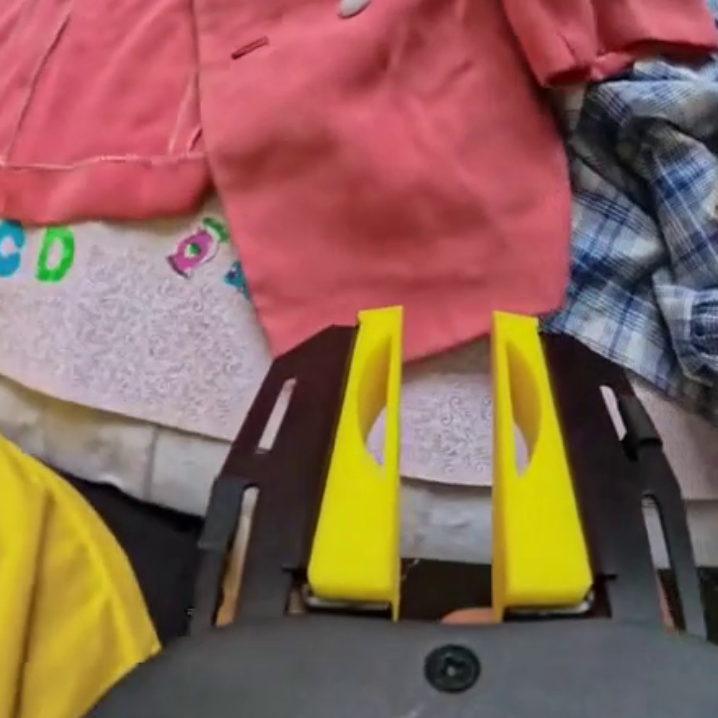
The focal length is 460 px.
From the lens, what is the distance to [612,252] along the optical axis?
0.683 feet

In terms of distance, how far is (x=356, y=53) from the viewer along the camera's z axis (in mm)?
200

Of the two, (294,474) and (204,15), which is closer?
(294,474)

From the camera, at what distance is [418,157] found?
0.199m

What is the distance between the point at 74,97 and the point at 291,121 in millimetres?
178

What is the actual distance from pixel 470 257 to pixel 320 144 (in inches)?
3.60

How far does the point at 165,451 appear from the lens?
25.3 centimetres

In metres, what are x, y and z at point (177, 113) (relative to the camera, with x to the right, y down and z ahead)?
(-0.114, -0.141, 0.240)

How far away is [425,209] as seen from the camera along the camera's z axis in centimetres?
20.4

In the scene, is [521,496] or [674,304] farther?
[674,304]

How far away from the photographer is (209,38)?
0.235 m

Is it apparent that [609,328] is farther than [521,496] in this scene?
Yes

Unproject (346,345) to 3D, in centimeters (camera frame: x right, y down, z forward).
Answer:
(-0.3, -0.3, 10.5)

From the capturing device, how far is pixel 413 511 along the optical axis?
237 millimetres

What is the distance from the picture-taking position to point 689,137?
0.173m

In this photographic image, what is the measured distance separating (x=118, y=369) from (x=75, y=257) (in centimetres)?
7.5

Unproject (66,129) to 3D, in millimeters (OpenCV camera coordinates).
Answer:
(-202, -143, 252)

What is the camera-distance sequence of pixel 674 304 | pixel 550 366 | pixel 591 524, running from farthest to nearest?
1. pixel 674 304
2. pixel 550 366
3. pixel 591 524

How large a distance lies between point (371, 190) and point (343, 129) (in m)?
0.033

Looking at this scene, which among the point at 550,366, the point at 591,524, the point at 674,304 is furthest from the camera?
the point at 674,304

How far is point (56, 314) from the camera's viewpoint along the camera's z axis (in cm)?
25.1

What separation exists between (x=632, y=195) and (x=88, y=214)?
31.7 centimetres

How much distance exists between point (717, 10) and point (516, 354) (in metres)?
0.268
